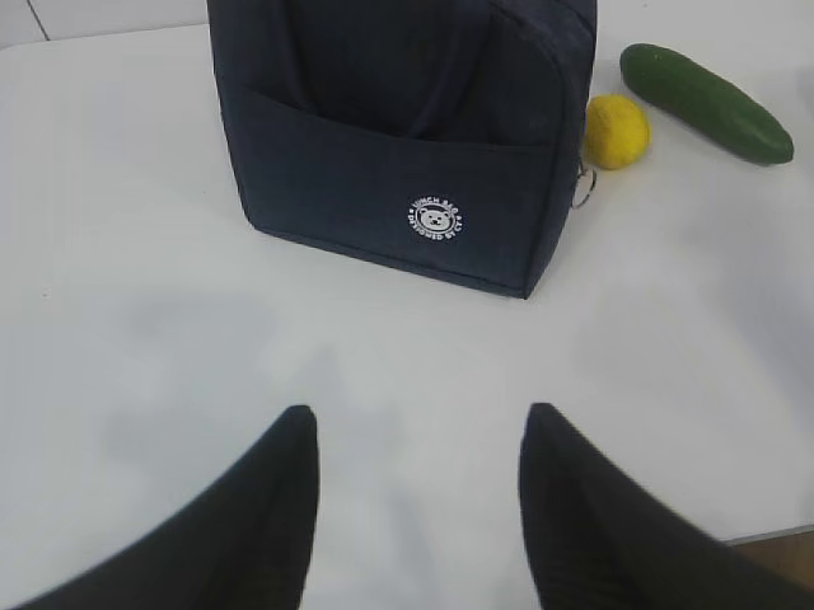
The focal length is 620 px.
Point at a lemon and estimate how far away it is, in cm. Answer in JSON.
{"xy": [617, 131], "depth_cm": 48.5}
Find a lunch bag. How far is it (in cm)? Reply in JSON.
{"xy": [401, 127], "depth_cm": 35.1}
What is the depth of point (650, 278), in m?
0.439
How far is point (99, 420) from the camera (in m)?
0.384
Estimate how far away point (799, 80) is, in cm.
57.2
